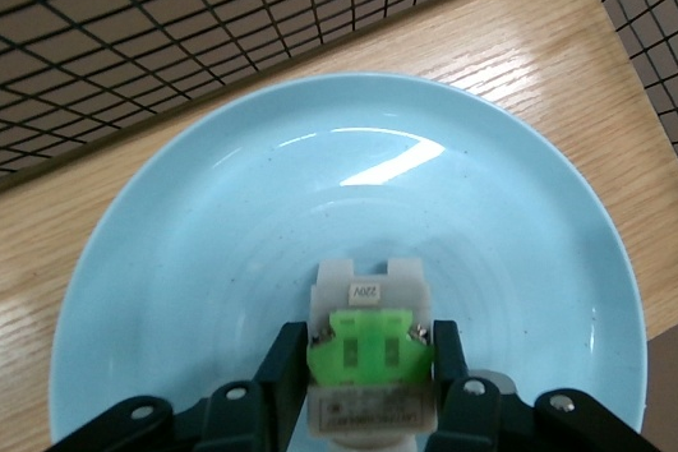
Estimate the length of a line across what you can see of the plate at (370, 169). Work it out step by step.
Actual size ≈ 17.1 cm
Opposite edges: (80, 258), (623, 249)
Size in pixels = √((623 − 80)² + (258 − 249)²) = 543 px
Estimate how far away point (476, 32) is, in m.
0.190
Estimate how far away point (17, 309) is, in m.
0.163
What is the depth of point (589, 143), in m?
0.192
